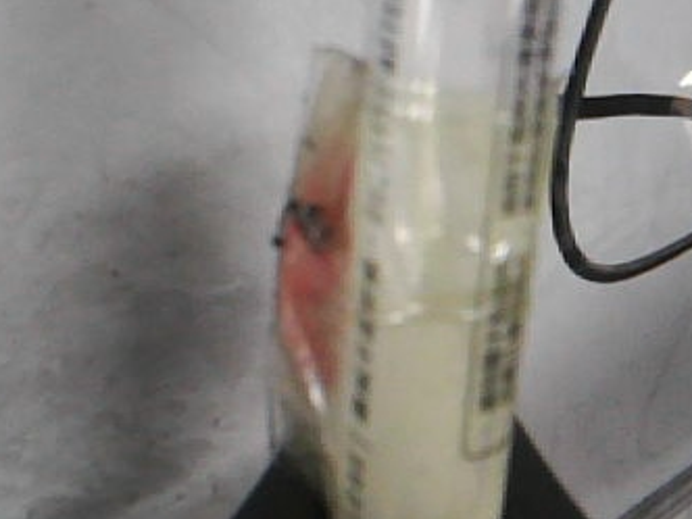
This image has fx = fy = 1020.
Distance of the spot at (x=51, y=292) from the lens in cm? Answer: That's 12.2 cm.
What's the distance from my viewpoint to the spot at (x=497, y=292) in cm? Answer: Depth: 8.1 cm.
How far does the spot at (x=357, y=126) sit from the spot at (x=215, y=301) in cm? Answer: It comes to 5.5 cm.
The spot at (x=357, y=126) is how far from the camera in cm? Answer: Depth: 8.7 cm.
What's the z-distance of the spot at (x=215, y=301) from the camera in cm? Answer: Approximately 13.6 cm.
